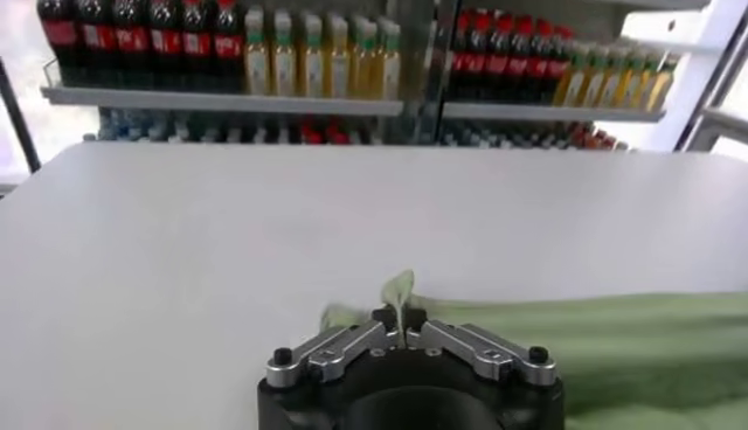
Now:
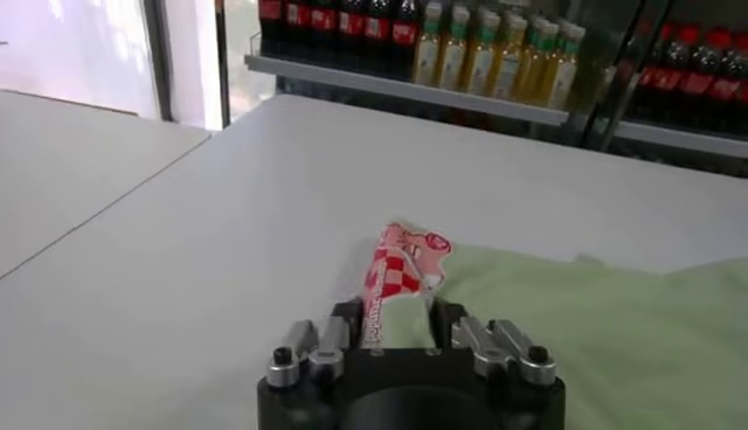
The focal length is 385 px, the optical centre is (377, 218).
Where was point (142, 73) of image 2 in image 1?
out of view
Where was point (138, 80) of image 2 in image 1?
out of view
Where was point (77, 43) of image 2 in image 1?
out of view
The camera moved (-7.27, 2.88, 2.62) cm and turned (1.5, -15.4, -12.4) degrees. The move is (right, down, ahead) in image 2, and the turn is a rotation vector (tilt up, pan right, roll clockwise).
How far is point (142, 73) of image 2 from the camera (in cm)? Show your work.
In image 1: out of view, so can't triangulate
Estimated depth ≈ 166.3 cm
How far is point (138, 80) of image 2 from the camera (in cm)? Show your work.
In image 1: out of view, so can't triangulate
Estimated depth ≈ 168.4 cm
